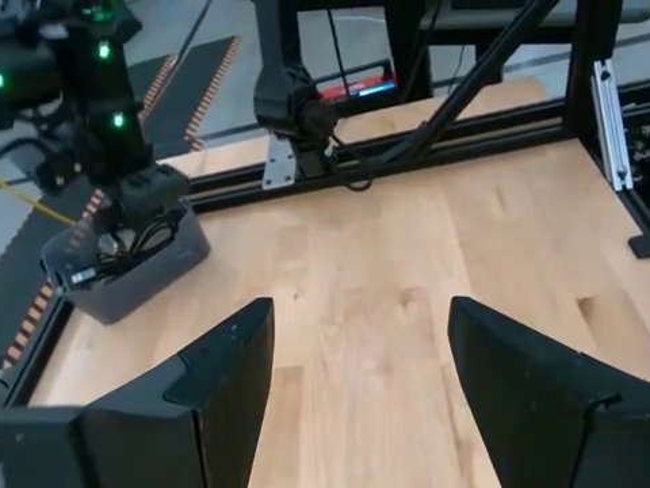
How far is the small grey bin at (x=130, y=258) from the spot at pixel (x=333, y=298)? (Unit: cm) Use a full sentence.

distance from the small grey bin at (x=130, y=258) to the spot at pixel (x=333, y=298) is roughly 28.0 cm

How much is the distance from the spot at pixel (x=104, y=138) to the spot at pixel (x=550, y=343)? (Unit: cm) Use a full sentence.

The straight-line distance between the spot at pixel (x=104, y=138) and the spot at pixel (x=550, y=343) is 41.6 cm.

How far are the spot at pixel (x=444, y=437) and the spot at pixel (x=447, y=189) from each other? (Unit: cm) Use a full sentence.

distance from the spot at pixel (x=444, y=437) to the spot at pixel (x=447, y=189) is roughly 32.2 cm

